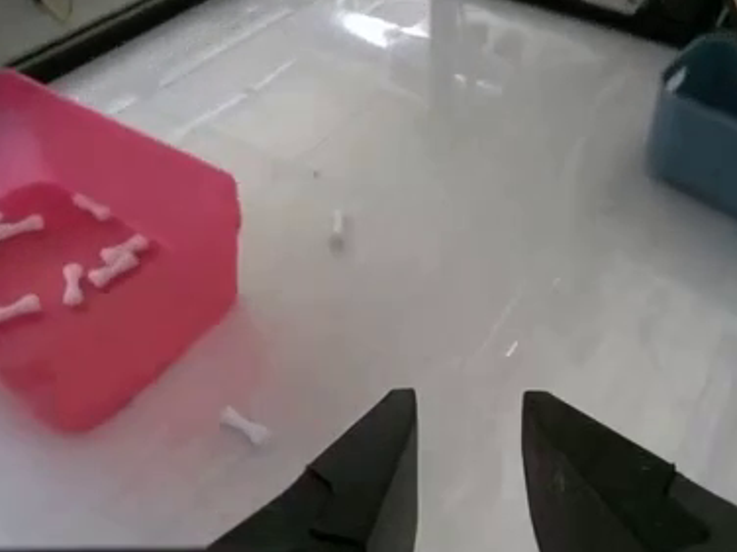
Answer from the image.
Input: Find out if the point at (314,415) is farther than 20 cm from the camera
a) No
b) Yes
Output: b)
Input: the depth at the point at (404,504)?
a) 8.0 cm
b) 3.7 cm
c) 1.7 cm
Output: a)
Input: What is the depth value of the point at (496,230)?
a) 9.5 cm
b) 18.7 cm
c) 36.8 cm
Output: c)
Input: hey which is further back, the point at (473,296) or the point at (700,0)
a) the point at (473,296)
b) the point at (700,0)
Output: b)
